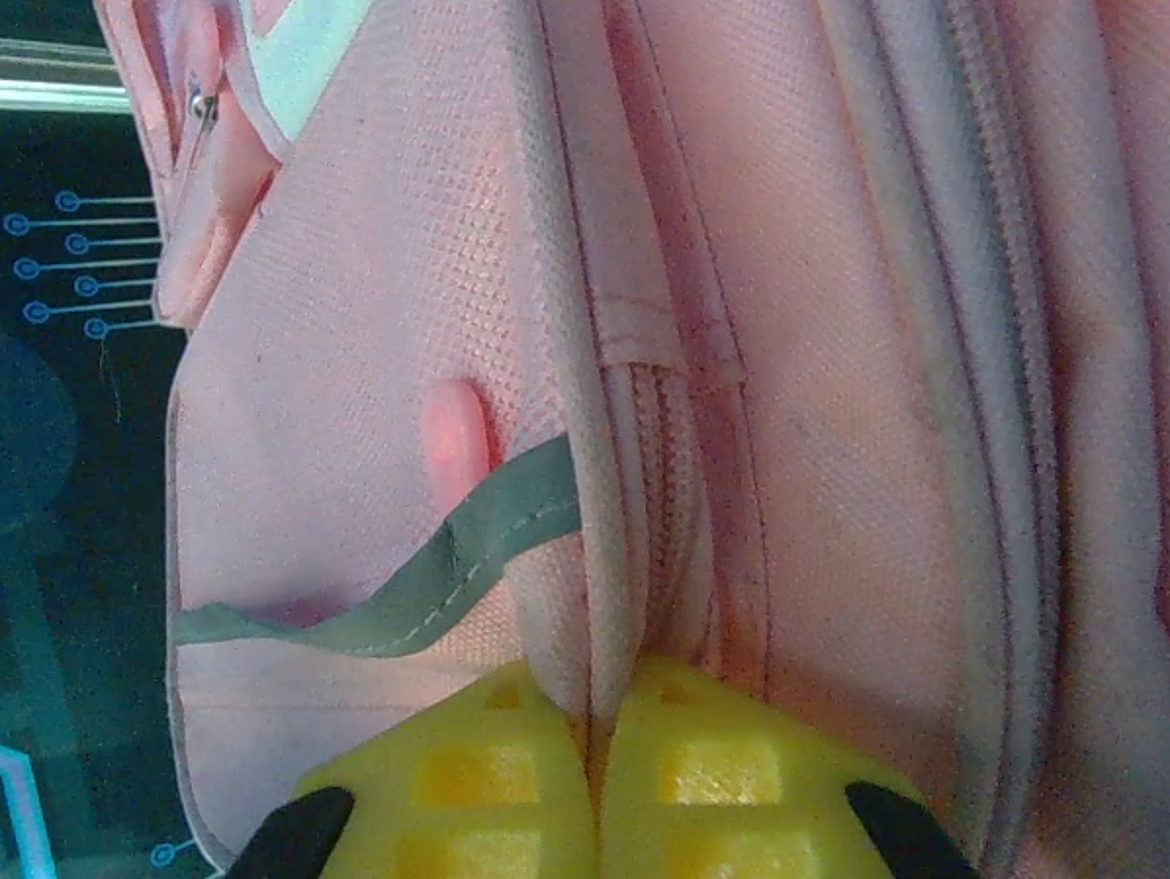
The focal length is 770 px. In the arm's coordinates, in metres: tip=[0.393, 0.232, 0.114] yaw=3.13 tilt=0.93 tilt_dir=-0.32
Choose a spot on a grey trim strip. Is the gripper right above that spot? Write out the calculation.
Grey trim strip: at (417, 582)
Where the gripper would land: (597, 701)
Error right in the image ~ -0.023 m
Error up in the image ~ 0.011 m
Image right, in the arm's axes = (cos(yaw), sin(yaw)) = (cos(3.13), sin(3.13)) = (-1.000, 0.012)
Image up, in the arm's axes = (-sin(yaw), cos(yaw)) = (-0.012, -1.000)
Move = error right * image right + error up * image up = -0.023 * (-1.000, 0.012) + 0.011 * (-0.012, -1.000) = (0.023, -0.011) m
Goal = tip + move = (0.393, 0.232) + (0.023, -0.011) = (0.416, 0.221) m
Length of the move = sqrt(0.023**2 + (-0.011)**2) = 0.025 m
Lined up (within 0.02 m)? 0.025 >= 0.02, so no
